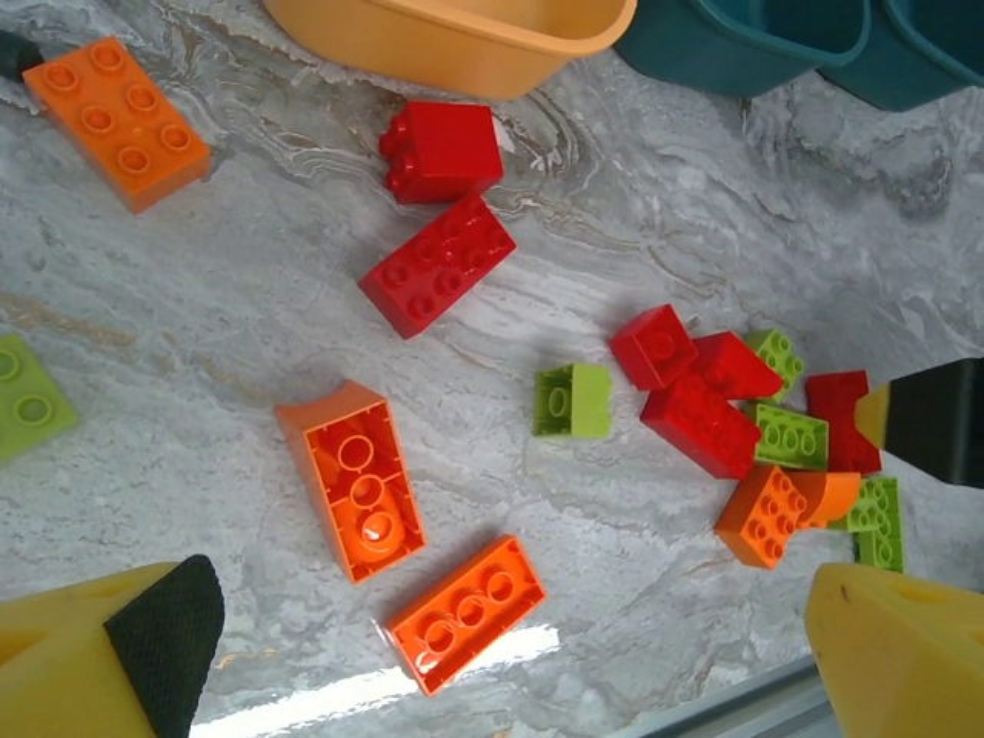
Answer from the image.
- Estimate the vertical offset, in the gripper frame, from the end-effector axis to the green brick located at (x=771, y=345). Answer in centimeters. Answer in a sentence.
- The up/down move of the end effector in its own frame that lines it up with the green brick located at (x=771, y=345) is 6.4cm down.
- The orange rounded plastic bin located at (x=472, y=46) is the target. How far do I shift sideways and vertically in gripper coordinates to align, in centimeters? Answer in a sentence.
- To line the gripper up with the orange rounded plastic bin located at (x=472, y=46) in its own frame, it should move 1.4cm to the left and 8.5cm up.
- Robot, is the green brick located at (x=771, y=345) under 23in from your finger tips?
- Yes
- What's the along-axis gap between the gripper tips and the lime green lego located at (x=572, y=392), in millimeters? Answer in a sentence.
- Ignoring sideways offset, the lime green lego located at (x=572, y=392) is ahead of the fingertips along the tool axis by 161mm.
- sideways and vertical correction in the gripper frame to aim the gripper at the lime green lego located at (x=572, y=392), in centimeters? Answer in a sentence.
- The sideways and vertical offset from the gripper's axis to the lime green lego located at (x=572, y=392) is 2.8cm to the right and 4.9cm down.
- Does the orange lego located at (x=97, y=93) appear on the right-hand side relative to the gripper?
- No
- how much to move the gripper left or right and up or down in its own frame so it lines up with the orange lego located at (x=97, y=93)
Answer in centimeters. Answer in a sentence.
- The alignment correction needed for the orange lego located at (x=97, y=93) in the tool frame is 13.8cm to the left and 6.9cm up.
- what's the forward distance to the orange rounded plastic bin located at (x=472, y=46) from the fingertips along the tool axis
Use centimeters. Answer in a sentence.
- In the pointing direction, the distance still to close between the jaws and the orange rounded plastic bin located at (x=472, y=46) is 19.6cm.
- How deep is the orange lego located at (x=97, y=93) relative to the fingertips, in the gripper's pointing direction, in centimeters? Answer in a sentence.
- Projected onto the approach axis, the distance from the fingertips to the orange lego located at (x=97, y=93) comes to 15.0cm.
